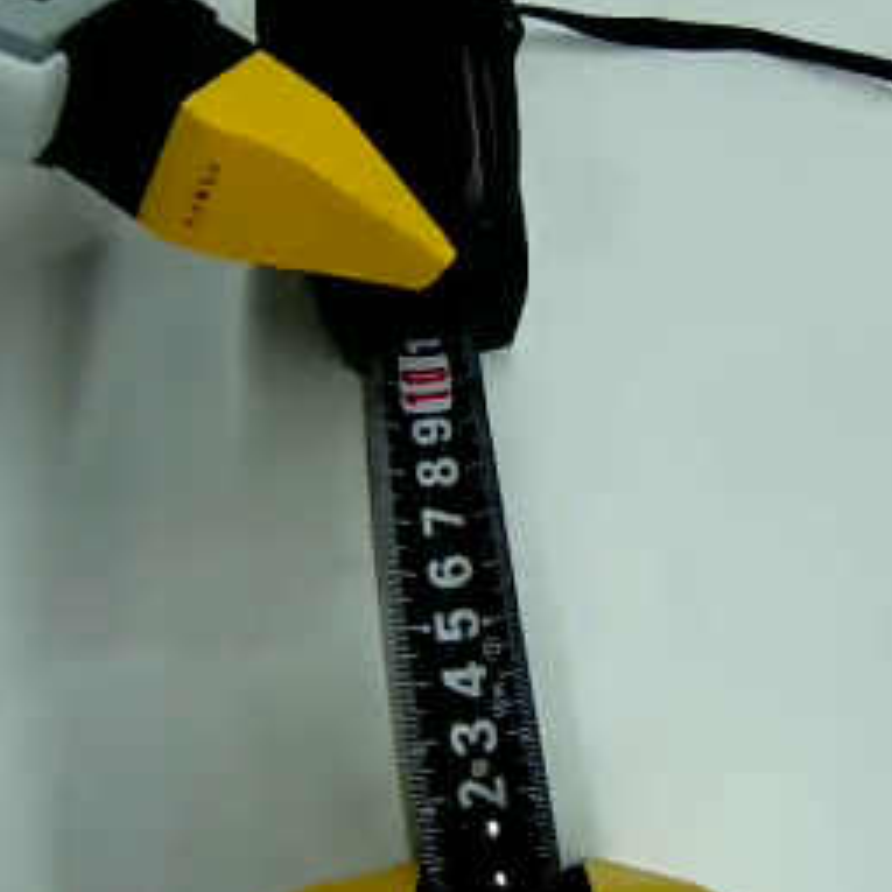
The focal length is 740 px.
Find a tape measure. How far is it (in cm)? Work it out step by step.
Location: (473, 771)
Edges: (385, 643), (520, 621)
Size in pixels = √((520 - 385)² + (643 - 621)²) = 137 px
Real size ≈ 2.3 cm
Distance = focal length × real size / size in pixels = 740 × 2.3 / 137 = 12.4 cm
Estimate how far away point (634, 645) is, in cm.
13.9
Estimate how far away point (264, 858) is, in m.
0.127
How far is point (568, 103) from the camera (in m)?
0.192
